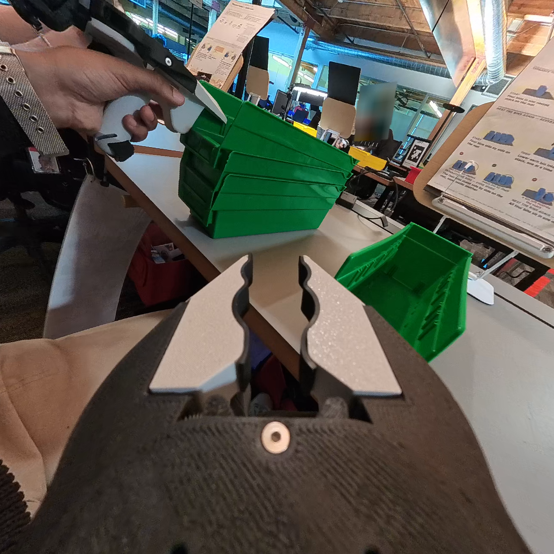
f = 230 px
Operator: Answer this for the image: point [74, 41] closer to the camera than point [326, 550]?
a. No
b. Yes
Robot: a. No
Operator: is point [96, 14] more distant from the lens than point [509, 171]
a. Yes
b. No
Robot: b. No
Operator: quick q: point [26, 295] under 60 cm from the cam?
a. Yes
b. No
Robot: b. No
